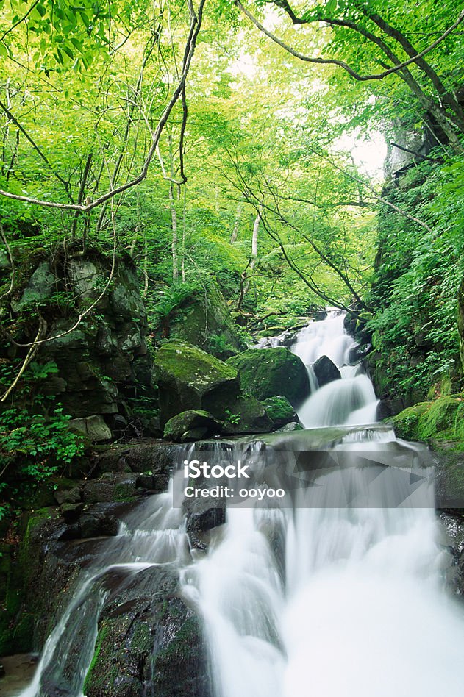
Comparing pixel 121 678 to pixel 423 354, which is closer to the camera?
pixel 121 678

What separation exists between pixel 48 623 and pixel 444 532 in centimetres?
429

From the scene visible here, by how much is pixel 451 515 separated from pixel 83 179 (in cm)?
733

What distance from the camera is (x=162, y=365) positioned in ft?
27.7

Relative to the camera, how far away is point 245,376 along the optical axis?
10.8m

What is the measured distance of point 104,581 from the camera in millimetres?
3834

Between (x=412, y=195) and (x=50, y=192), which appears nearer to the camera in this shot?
(x=50, y=192)

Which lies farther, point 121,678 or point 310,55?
point 310,55

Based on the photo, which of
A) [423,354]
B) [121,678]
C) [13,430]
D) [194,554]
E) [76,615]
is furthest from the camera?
[423,354]

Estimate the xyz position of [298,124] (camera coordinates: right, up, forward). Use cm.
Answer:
(164, 549, 968)

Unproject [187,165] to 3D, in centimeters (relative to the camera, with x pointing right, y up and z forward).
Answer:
(-123, 497, 1067)

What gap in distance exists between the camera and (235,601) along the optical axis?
3780 mm

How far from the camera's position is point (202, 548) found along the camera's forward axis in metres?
4.46

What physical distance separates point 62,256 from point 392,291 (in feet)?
24.5

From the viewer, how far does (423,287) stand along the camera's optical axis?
8.06 m

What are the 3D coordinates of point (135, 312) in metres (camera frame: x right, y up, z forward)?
(-1.99, 0.73, 8.01)

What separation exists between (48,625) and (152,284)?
10845mm

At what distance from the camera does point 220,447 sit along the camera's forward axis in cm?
678

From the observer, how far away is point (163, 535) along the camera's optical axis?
4.78 metres

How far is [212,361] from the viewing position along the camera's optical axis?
9091 mm

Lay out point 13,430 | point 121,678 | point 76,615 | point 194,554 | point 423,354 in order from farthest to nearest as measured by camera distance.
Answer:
point 423,354, point 13,430, point 194,554, point 76,615, point 121,678

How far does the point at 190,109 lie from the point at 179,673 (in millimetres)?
10403

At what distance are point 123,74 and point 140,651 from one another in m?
9.14
